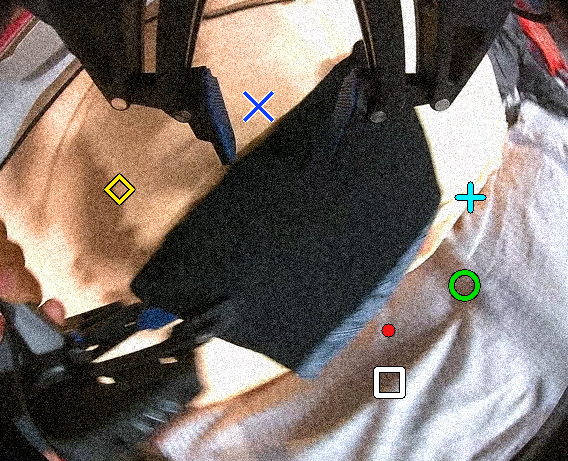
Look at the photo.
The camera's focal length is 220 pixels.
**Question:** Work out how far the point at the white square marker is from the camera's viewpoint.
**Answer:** Approximately 17.6 centimetres.

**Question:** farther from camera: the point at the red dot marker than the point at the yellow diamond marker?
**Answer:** yes

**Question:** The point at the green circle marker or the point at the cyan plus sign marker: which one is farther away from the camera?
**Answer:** The point at the cyan plus sign marker is deeper.

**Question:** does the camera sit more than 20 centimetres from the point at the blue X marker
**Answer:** no

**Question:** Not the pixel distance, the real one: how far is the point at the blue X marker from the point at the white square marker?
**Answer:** Around 29.5 centimetres, point to point.

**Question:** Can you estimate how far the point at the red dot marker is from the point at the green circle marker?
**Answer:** Approximately 11.3 centimetres.

